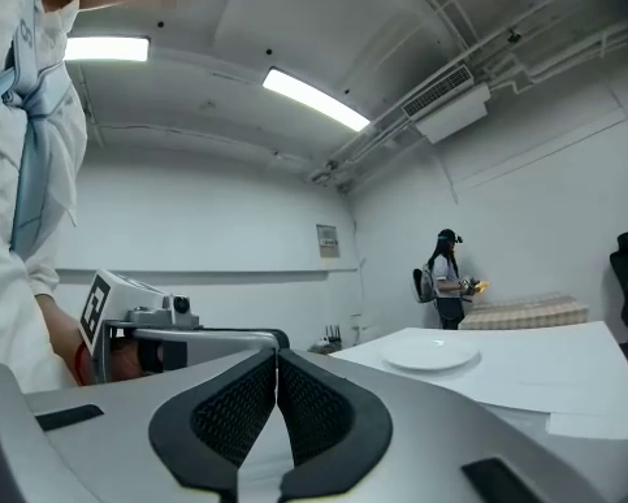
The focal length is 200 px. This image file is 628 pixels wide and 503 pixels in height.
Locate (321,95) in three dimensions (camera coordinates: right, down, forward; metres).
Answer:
(0.126, -1.444, 1.574)

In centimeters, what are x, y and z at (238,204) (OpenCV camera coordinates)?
(-102.0, -65.3, 252.3)

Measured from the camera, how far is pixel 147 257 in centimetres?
169.5

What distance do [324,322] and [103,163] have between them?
3884 mm

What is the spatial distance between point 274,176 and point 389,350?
310.2 cm

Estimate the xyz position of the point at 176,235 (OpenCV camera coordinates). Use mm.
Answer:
(-1597, -191, 1941)

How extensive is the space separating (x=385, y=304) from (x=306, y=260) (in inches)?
61.11

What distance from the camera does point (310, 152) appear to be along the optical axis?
9.641ft

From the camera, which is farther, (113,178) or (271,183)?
(271,183)

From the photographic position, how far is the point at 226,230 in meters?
2.350

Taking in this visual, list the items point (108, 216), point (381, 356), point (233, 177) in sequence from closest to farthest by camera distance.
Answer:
point (381, 356) → point (108, 216) → point (233, 177)

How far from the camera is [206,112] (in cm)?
188.3

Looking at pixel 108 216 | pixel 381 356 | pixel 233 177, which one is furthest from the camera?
pixel 233 177

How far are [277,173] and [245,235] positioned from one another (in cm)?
125.8

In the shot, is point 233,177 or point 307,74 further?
point 233,177

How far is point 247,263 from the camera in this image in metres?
2.444

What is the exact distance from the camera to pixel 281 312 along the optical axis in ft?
8.673

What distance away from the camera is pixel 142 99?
1.358 m

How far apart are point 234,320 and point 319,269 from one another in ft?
4.967

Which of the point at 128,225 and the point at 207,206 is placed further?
the point at 207,206

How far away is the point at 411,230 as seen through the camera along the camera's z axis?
2.955 m

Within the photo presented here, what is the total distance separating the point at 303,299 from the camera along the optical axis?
9.531ft

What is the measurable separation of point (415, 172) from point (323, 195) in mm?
1586
